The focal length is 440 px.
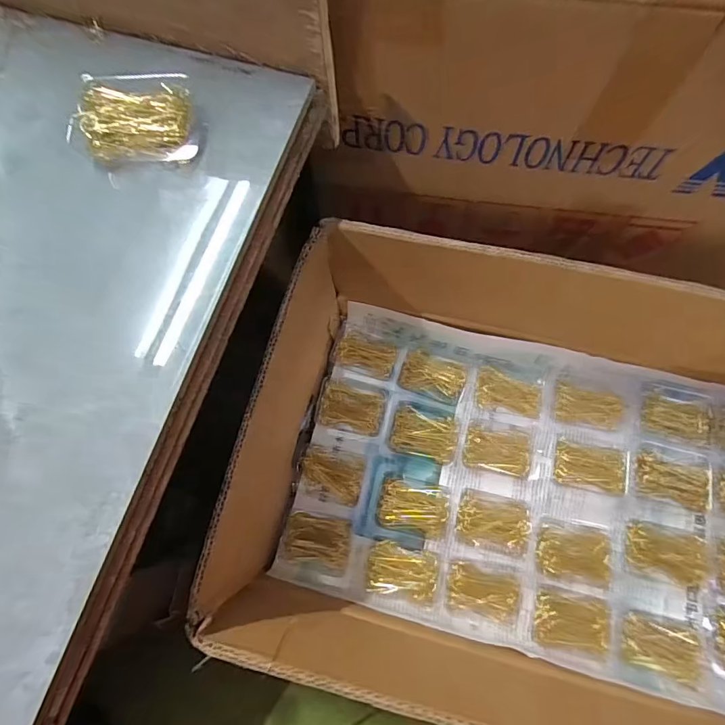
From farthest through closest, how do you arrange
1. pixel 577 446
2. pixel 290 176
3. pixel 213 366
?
pixel 577 446 > pixel 290 176 > pixel 213 366

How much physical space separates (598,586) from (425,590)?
177 mm

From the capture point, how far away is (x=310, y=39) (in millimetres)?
294

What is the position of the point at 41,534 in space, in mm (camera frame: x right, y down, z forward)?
(-171, 92, 234)

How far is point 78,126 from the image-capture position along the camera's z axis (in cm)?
28.4

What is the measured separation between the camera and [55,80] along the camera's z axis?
1.084 feet

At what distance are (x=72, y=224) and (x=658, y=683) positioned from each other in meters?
0.644

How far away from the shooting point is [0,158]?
0.307 meters

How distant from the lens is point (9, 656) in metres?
0.220

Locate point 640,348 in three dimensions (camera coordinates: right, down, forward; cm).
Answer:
(38.0, -1.9, 60.1)

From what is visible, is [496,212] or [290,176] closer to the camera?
[290,176]

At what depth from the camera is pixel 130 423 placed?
9.82 inches

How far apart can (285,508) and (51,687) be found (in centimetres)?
28.3

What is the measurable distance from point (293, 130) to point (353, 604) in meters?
0.434

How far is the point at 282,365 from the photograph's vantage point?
36.4 cm

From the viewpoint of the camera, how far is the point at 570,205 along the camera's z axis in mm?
432

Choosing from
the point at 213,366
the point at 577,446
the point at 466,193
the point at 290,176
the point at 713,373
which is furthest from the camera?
the point at 713,373

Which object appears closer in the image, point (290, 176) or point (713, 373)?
point (290, 176)

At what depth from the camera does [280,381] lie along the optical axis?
36.7 cm

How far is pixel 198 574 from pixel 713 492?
20.17 inches

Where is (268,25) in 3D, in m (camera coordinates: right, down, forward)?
(-0.063, -0.227, 0.296)

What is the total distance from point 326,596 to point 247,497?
178 mm
